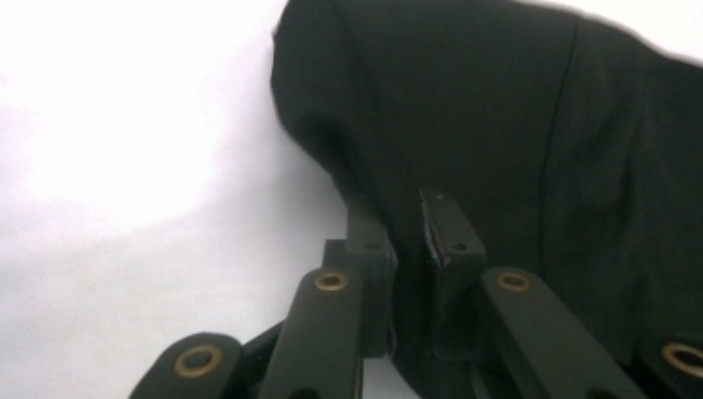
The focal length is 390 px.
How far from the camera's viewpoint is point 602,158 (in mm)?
181

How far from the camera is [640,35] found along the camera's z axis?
22.5 centimetres

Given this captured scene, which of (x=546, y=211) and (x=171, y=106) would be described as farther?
(x=546, y=211)

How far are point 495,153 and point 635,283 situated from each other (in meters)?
0.078

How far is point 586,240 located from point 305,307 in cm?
14.4

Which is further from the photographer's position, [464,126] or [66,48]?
[464,126]

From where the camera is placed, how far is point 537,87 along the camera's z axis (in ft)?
0.606

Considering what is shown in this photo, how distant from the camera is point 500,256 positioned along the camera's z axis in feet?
0.478

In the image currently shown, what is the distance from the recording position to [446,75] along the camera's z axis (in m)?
0.169

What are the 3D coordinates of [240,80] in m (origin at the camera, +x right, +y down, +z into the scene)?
(-0.039, -0.042, 0.138)

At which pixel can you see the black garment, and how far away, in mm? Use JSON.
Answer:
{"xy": [520, 115], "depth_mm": 177}

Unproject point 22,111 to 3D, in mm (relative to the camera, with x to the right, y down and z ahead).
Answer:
(-95, -25, 114)

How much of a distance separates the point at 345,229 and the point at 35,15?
0.394ft

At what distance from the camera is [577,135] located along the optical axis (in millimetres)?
182

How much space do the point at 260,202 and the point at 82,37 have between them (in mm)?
79

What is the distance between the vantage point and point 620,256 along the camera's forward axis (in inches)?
6.45

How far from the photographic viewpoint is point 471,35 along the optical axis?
0.591 feet

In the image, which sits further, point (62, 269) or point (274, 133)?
point (274, 133)
